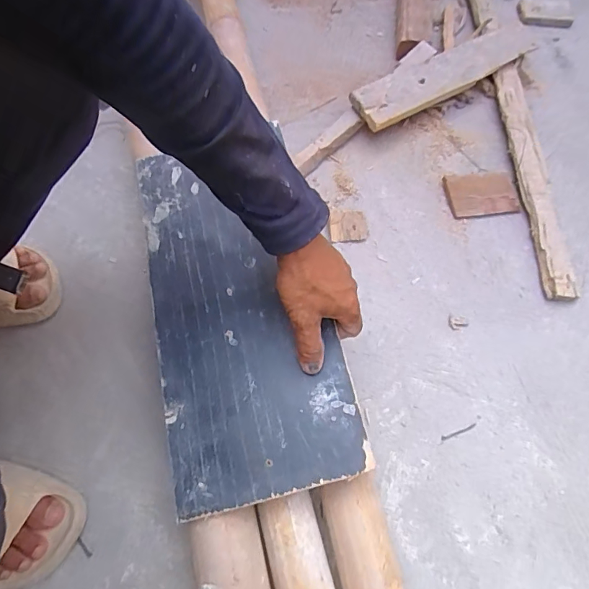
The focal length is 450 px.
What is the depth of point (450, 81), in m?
0.78
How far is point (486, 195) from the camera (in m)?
0.73
